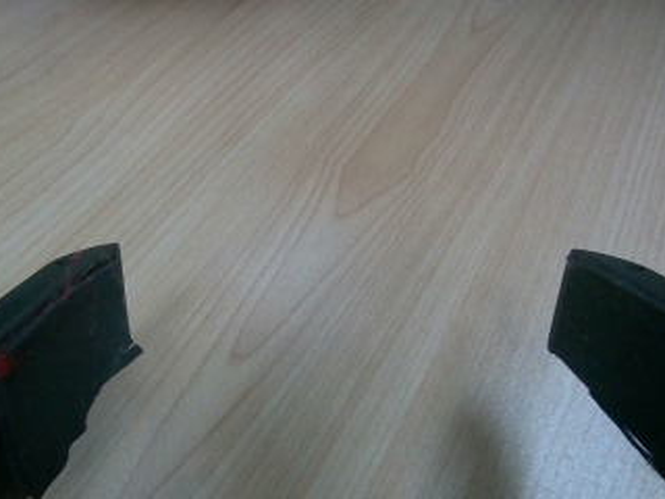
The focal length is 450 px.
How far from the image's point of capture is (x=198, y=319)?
0.134m

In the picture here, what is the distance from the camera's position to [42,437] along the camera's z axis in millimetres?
61

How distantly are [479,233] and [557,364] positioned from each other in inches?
1.80

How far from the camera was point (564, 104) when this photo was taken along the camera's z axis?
0.185m

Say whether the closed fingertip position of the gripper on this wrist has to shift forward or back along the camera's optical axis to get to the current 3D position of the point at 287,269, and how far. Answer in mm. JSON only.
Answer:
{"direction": "forward", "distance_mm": 30}

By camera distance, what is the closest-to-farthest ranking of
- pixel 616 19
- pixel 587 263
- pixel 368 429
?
pixel 587 263, pixel 368 429, pixel 616 19

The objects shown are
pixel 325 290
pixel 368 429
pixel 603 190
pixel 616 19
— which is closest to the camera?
pixel 368 429

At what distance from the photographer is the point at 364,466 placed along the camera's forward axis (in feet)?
0.360

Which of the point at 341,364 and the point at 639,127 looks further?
the point at 639,127

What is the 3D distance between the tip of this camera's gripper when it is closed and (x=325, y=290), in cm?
2.5

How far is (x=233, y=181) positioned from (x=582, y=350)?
124 millimetres

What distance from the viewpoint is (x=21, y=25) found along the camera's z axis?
9.77 inches

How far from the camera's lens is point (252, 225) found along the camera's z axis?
0.507 ft

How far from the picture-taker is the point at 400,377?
0.402ft

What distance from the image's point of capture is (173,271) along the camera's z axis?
0.474ft

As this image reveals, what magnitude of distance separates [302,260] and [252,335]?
0.030m

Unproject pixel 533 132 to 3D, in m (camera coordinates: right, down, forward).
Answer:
(0.075, -0.045, 0.177)

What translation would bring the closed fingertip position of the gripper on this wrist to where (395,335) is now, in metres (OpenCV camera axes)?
(0.017, 0.017, 0.016)

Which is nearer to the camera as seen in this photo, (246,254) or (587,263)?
(587,263)

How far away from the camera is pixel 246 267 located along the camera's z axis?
14.5 cm

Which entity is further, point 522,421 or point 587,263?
point 522,421

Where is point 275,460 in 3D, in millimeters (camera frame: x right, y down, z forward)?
(-14, 52, 111)

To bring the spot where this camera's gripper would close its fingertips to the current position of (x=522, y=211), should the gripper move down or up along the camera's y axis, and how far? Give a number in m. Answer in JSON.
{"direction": "up", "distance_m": 0.020}

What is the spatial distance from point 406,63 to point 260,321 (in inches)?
5.48

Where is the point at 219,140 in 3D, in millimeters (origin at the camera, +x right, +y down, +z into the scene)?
(-47, -45, 181)

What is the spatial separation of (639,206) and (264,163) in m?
0.128

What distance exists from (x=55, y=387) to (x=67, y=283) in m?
0.016
